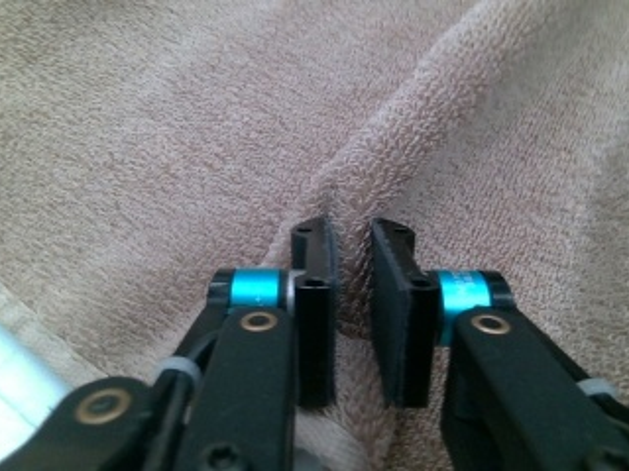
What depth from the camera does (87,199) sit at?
10.8 centimetres

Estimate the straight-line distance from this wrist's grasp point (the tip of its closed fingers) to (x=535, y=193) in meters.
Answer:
0.060

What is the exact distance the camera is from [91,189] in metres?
0.110

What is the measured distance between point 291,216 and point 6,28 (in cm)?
12.2

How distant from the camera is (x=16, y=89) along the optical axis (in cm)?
12.8

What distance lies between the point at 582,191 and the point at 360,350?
8.5 centimetres

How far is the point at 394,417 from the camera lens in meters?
0.087

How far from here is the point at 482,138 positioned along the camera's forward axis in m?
0.133

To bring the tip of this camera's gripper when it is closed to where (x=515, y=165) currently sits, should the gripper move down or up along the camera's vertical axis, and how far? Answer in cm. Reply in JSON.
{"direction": "up", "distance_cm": 2.9}

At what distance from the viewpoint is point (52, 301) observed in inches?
3.65

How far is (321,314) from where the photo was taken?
7.7 centimetres

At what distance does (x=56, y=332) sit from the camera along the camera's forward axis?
90 millimetres

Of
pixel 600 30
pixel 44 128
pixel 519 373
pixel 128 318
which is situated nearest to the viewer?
pixel 519 373

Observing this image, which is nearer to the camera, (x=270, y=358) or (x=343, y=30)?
(x=270, y=358)

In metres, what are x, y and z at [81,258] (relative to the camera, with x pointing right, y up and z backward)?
(-0.054, -0.005, -0.098)

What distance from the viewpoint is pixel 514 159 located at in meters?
0.131

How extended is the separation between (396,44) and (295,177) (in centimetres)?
7.5

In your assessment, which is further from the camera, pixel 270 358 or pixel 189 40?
pixel 189 40

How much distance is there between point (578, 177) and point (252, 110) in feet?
0.332

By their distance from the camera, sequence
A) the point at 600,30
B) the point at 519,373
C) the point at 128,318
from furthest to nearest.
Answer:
the point at 600,30 → the point at 128,318 → the point at 519,373

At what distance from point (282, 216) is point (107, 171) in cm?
4.9

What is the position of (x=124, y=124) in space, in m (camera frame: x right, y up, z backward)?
(-0.056, 0.033, -0.124)

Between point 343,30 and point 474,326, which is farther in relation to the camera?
point 343,30

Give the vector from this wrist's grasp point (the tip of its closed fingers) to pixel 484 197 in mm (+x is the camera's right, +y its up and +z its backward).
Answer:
(40, 18, -8)

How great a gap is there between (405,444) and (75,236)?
0.088 metres

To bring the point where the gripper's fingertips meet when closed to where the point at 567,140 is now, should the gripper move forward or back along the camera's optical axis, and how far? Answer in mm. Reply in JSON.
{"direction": "forward", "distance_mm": 25}

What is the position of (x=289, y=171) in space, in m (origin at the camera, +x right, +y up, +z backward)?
(-0.007, 0.018, -0.120)
